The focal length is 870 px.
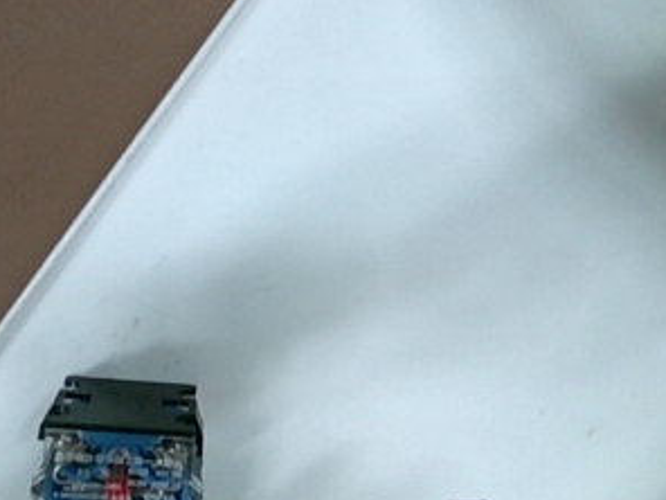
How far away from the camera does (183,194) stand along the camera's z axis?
207mm

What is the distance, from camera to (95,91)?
0.266 metres

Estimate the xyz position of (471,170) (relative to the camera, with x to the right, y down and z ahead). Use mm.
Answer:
(33, -19, 211)

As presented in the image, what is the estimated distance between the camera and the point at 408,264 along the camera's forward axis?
0.707ft

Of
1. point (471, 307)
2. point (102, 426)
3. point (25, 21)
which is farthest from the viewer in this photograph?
point (25, 21)

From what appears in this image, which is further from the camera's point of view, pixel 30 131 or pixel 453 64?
pixel 30 131

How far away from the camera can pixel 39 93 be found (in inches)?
10.39

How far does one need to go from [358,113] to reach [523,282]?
0.058m

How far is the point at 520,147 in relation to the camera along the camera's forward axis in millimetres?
212

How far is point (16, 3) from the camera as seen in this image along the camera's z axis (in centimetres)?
25.7

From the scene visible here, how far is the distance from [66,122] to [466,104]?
0.130m

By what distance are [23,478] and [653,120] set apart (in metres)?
0.180

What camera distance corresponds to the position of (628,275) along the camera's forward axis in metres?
0.222

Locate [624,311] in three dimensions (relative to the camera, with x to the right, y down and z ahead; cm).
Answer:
(7.1, 1.5, 22.4)

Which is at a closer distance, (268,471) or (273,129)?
(273,129)

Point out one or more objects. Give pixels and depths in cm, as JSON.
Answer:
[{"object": "drawer floor", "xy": [469, 244], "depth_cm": 21.6}, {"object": "button", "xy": [113, 480], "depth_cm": 19.2}]

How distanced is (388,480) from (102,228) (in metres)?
0.097

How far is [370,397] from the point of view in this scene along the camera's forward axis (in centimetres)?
22.3
